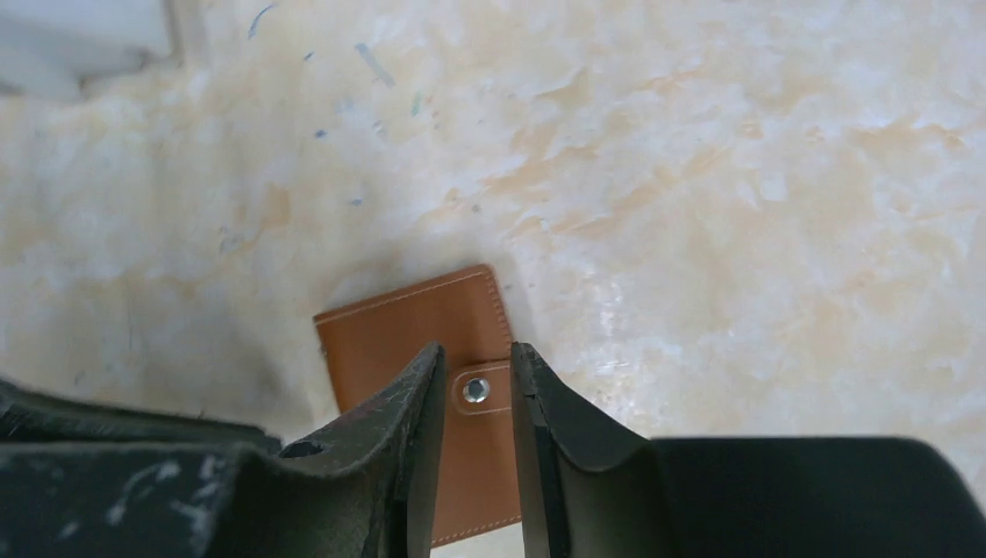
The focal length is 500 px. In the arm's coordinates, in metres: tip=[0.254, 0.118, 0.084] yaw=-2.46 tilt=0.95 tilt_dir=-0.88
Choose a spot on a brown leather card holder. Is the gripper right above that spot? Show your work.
Brown leather card holder: at (447, 310)
Going straight down, the gripper lands at: (484, 343)
Error right in the picture ≈ -0.016 m
Error up in the picture ≈ 0.014 m
Picture right, in the arm's axes = (cos(yaw), sin(yaw)) = (cos(-2.46), sin(-2.46)) = (-0.777, -0.630)
Picture up, in the arm's axes = (-sin(yaw), cos(yaw)) = (0.630, -0.777)
Move = error right × picture right + error up × picture up = -0.016 × (-0.777, -0.630) + 0.014 × (0.630, -0.777) = (0.021, -0.001) m
New position = tip + move = (0.254, 0.118) + (0.021, -0.001) = (0.275, 0.117) m
Distance to move = √(0.021² + (-0.001)²) = 0.021 m
Lined up (within 0.02 m)? 0.021 ≥ 0.02, so no
